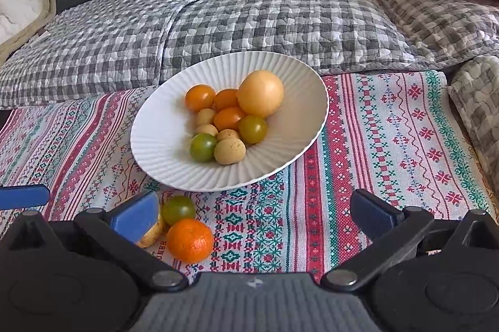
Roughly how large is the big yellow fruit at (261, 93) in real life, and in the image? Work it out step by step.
Physical size ≈ 4.8 cm
Edges: (244, 111), (277, 77)
Apparent size = √((277 - 244)² + (111 - 77)²) = 47 px
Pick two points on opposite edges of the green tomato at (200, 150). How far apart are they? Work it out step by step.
Physical size ≈ 2.8 cm
Edges: (198, 161), (206, 133)
Apparent size = √((206 - 198)² + (161 - 133)²) = 29 px
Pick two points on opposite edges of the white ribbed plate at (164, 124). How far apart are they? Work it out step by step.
Physical size ≈ 20.5 cm
Edges: (136, 161), (322, 81)
Apparent size = √((322 - 136)² + (161 - 81)²) = 202 px
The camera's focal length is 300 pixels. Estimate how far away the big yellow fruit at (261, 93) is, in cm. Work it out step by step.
Depth = focal length × physical size / apparent size = 300 × 4.8 / 47 = 30.6 cm
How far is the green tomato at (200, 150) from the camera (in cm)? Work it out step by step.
Depth = focal length × physical size / apparent size = 300 × 2.8 / 29 = 29.0 cm
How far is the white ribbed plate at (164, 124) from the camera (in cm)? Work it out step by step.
Depth = focal length × physical size / apparent size = 300 × 20.5 / 202 = 30.4 cm
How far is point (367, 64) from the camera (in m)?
0.327
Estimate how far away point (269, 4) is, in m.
0.431
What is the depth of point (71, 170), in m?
0.324
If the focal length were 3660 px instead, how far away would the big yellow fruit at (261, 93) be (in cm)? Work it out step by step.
Depth = focal length × physical size / apparent size = 3660 × 4.8 / 47 = 373.8 cm
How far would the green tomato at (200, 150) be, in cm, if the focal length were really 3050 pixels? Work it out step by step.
Depth = focal length × physical size / apparent size = 3050 × 2.8 / 29 = 294.5 cm
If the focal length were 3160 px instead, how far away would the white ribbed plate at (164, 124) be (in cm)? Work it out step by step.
Depth = focal length × physical size / apparent size = 3160 × 20.5 / 202 = 320.7 cm
